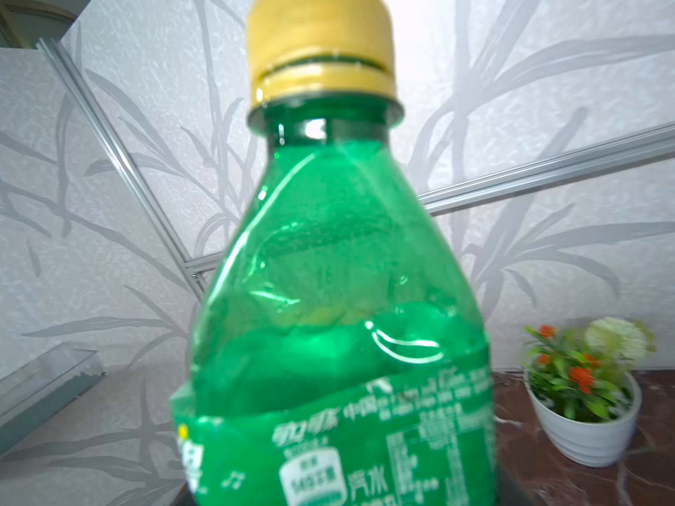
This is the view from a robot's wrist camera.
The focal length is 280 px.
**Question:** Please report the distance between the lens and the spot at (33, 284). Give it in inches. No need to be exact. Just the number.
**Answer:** 23

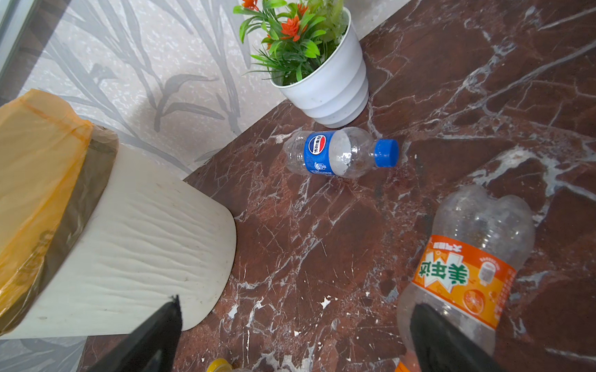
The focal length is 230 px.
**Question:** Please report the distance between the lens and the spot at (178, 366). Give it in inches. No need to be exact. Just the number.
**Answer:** 14

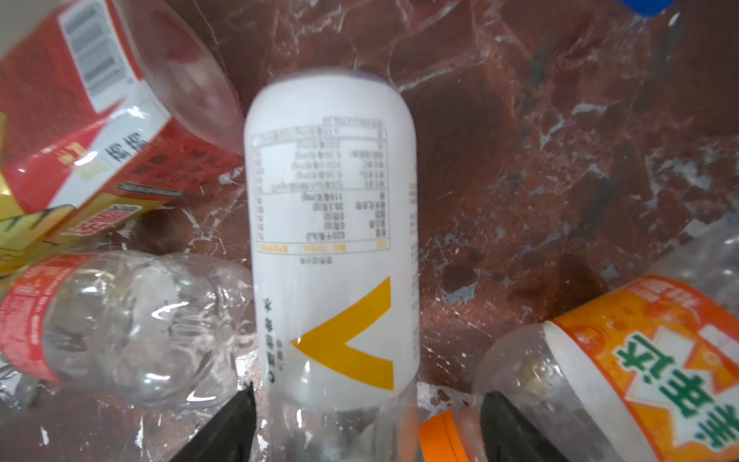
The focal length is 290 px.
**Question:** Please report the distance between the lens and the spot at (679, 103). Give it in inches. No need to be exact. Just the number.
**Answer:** 5

